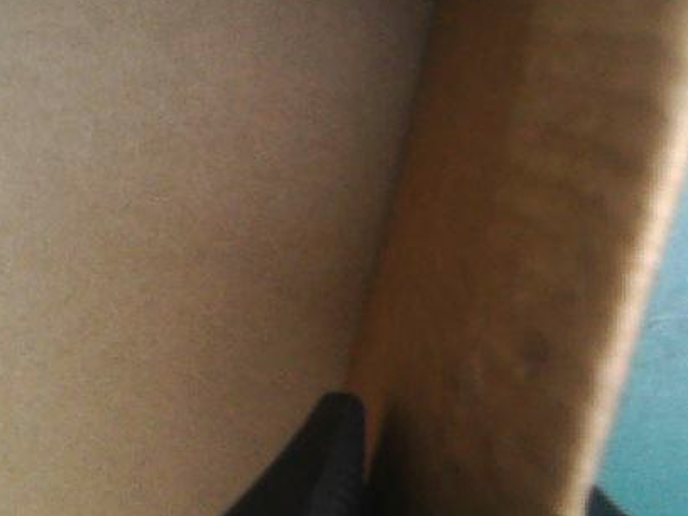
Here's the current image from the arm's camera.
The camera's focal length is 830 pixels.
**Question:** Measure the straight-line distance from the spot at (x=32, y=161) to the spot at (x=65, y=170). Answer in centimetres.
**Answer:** roughly 0.6 centimetres

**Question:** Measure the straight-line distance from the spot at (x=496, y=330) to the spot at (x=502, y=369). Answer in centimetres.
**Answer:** roughly 0.5 centimetres

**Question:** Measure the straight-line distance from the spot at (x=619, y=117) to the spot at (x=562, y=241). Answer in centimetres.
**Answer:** roughly 1.1 centimetres

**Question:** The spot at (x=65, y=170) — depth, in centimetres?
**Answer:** roughly 16.2 centimetres

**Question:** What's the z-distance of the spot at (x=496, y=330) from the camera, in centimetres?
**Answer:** roughly 8.0 centimetres

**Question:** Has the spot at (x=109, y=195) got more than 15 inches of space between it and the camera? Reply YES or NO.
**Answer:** NO

